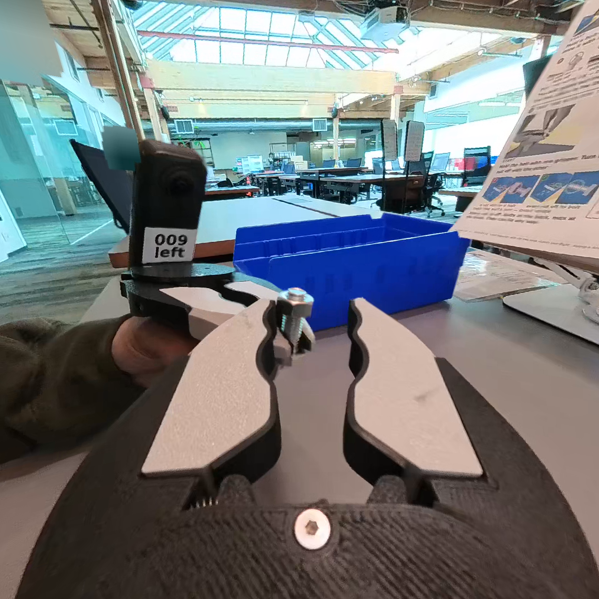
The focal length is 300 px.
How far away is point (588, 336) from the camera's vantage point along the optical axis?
31.3cm

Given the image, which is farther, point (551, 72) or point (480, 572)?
point (551, 72)

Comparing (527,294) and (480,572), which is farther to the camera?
(527,294)

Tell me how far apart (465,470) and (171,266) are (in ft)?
0.747

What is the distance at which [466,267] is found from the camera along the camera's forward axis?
0.565m

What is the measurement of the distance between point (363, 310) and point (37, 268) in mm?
4681

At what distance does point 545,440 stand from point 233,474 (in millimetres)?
246

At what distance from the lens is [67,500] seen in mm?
57

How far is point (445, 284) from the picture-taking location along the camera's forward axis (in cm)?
41.0

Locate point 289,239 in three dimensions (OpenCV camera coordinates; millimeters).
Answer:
(-15, -99, 522)

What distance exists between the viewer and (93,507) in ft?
0.181

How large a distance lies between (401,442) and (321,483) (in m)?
0.150

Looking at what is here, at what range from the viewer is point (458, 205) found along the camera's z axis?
2093 mm

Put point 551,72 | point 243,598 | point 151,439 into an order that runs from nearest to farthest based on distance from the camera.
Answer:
point 243,598, point 151,439, point 551,72

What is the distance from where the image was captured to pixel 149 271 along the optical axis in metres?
0.209

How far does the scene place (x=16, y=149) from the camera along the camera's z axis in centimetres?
434.4

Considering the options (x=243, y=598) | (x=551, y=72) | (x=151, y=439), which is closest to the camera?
(x=243, y=598)

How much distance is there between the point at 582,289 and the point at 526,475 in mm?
485

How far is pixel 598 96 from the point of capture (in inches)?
12.38

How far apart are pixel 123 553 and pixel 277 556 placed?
0.080ft

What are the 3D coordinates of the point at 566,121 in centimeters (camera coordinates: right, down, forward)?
(29.8, -19.5, 33.4)

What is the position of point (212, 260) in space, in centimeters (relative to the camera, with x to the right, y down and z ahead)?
(-20.2, -8.8, 72.6)
